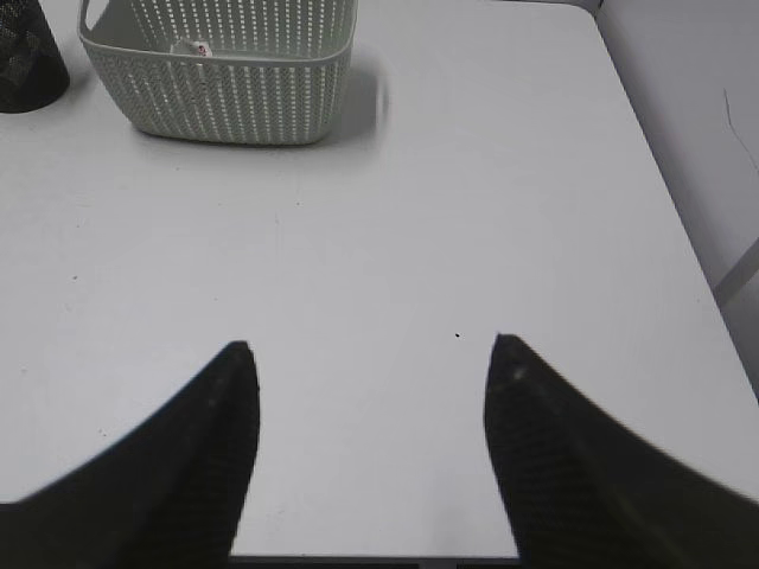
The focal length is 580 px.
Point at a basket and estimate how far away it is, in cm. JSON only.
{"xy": [227, 83], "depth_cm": 42.8}
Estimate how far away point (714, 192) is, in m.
0.475
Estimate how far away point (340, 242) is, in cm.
43.2
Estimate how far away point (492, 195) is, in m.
0.470
